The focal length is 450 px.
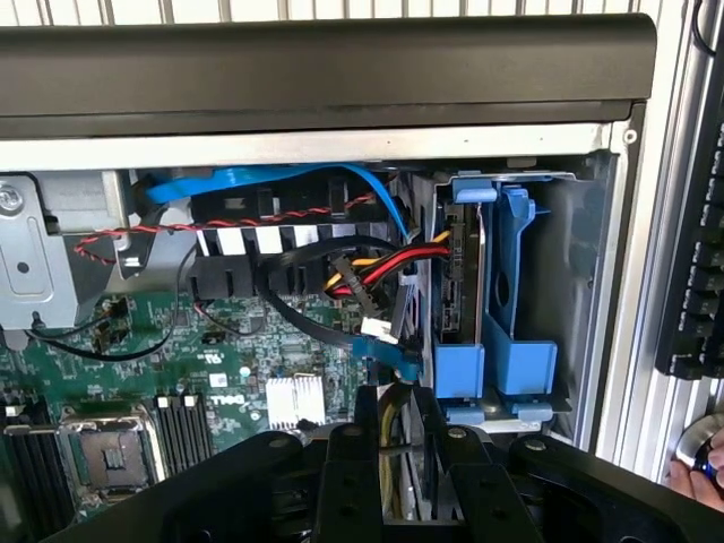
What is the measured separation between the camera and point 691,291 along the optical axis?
337 mm

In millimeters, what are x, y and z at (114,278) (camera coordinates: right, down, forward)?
(-189, 2, 338)

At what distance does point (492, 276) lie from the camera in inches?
9.70

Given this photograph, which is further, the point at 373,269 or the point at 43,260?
the point at 43,260

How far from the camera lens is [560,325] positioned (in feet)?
0.731

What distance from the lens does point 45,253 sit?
0.236 metres

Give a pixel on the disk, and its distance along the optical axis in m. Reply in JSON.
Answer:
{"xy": [462, 272], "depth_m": 0.184}

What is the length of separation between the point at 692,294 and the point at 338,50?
33.3 cm

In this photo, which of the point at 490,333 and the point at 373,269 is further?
the point at 490,333

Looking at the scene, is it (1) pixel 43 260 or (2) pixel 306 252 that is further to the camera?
(1) pixel 43 260

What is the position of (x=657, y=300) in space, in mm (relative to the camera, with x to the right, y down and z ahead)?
(248, 20, 369)

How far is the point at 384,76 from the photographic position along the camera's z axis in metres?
0.153

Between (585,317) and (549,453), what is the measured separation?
12.0 cm

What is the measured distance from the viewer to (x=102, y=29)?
154mm

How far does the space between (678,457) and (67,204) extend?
0.528m

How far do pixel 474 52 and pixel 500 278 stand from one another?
12.3cm

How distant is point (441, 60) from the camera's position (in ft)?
0.501

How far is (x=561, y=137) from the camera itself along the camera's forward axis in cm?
16.2
